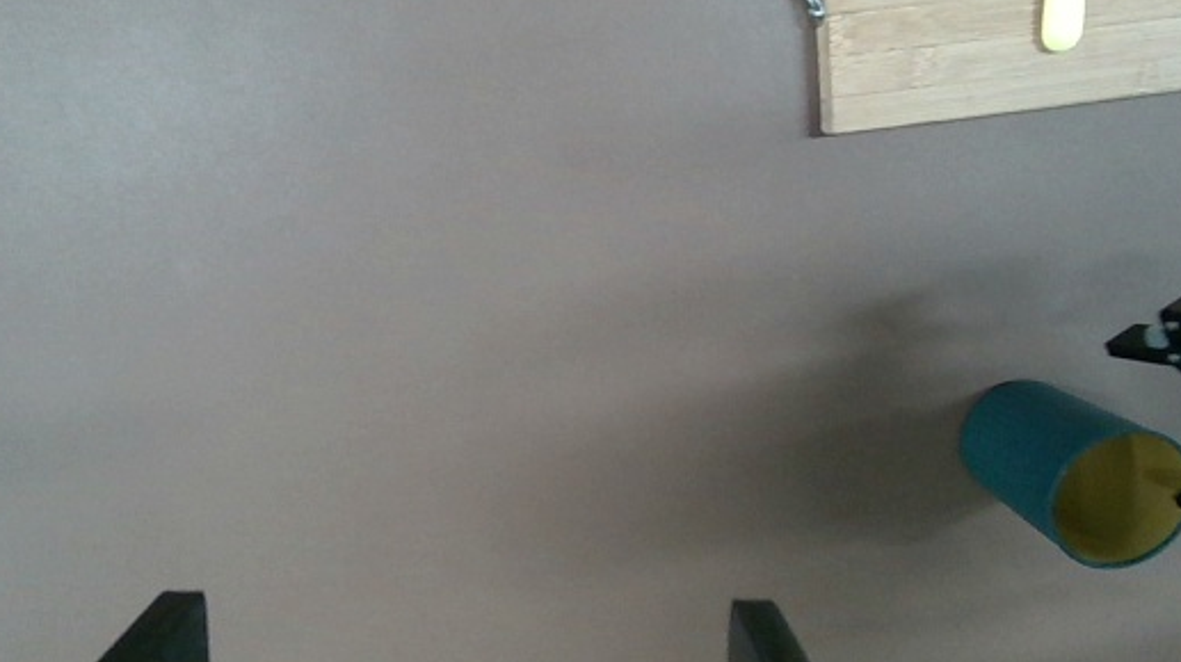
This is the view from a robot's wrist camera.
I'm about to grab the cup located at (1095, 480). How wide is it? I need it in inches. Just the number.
3.0

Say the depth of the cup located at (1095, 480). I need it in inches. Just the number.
20.5

